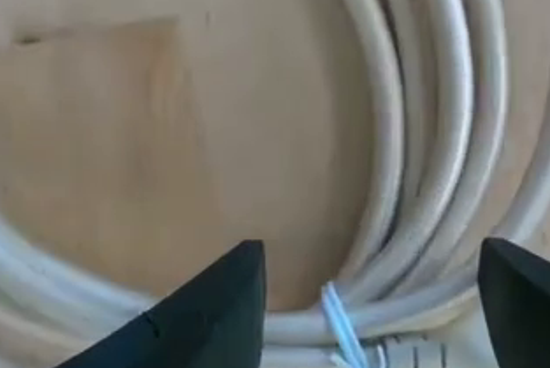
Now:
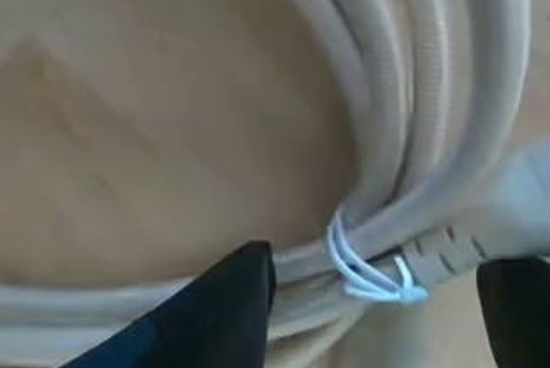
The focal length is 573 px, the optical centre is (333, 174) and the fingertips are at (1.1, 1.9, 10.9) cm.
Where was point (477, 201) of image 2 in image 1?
[451, 327]
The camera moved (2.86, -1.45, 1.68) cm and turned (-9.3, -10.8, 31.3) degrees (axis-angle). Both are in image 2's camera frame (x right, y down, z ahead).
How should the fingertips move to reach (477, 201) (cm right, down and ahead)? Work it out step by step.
Match in image 1: (451, 327)
Lens distortion: small
With the camera's turn undone = (451, 327) rotated by (9.3, 10.8, -31.3) degrees = (603, 126)
Shift in x = 603 − 477 = 126 px
Pixels from centre = 603 − 333 = 270 px
Depth = (focal length × move right − pixels from centre × move ahead) / shift = (573 × 2.86 − 270 × 1.68) / 126 = (1638.78 − 453.6) / 126 = 1185.18 / 126 = 9.4 cm
Right of the camera = (x − centre x) × depth / focal length = (477 − 333) × 9.4 / 573 = 2.4 cm
Down from the camera = (y − centre y) × depth / focal length = (201 − 174) × 9.4 / 573 = 0.4 cm
Offset = (right, down, depth) − fingertips = (2.4, 0.4, 9.4) − (1.1, 1.9, 10.9) = (1.3, -1.5, -1.5) cm
If I closed now, would that point be between the fingertips? no
